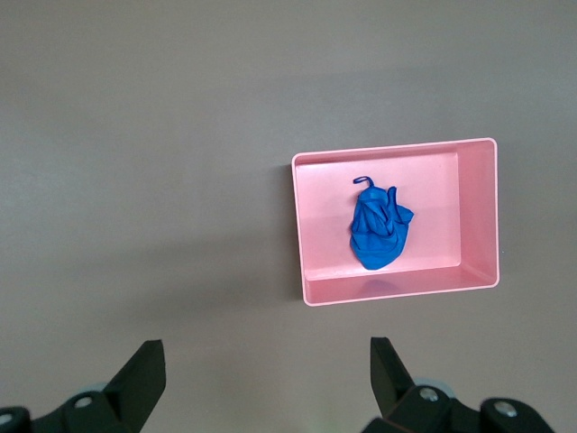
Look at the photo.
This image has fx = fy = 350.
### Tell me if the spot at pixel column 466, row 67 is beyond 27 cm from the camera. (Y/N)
Y.

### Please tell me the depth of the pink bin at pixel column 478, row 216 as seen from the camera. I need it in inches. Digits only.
23.4

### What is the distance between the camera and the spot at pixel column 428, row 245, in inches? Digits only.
25.6

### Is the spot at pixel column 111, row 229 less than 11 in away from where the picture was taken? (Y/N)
N.

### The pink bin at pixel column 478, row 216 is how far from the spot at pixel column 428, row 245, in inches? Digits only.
4.0

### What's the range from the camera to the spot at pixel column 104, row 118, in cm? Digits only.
60.2

